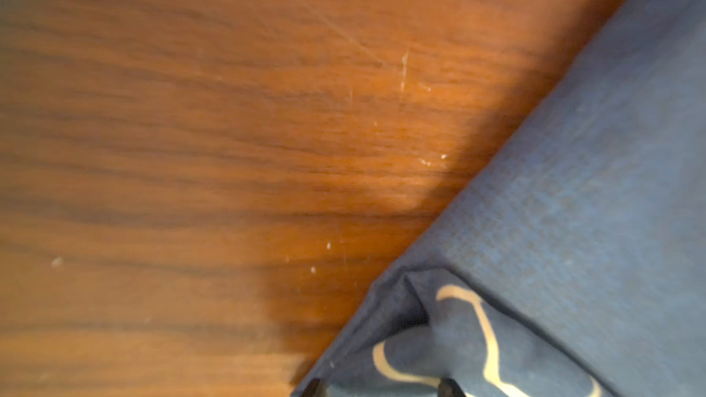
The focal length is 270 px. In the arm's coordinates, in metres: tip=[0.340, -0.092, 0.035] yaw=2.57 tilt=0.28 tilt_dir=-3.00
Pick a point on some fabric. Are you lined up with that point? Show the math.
Fabric: pixel (620, 263)
Where the gripper would land: (378, 372)
Error right in the picture ≈ 0.076 m
Error up in the picture ≈ 0.039 m
Picture right, in the arm's axes = (cos(yaw), sin(yaw)) = (cos(2.57), sin(2.57)) = (-0.841, 0.541)
Picture up, in the arm's axes = (-sin(yaw), cos(yaw)) = (-0.541, -0.841)
Move = error right × picture right + error up × picture up = 0.076 × (-0.841, 0.541) + 0.039 × (-0.541, -0.841) = (-0.085, 0.008) m
New position = tip + move = (0.340, -0.092) + (-0.085, 0.008) = (0.255, -0.084) m
Distance to move = √((-0.085)² + 0.008²) = 0.085 m
Lined up (within 0.02 m)? 0.085 ≥ 0.02, so no
